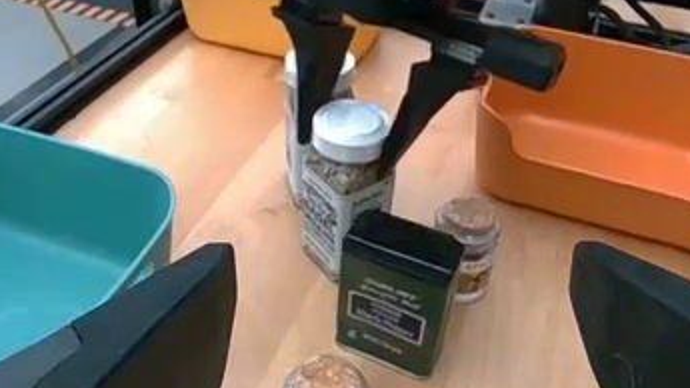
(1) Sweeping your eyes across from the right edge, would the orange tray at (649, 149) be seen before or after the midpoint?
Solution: before
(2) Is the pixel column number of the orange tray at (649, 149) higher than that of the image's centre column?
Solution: yes
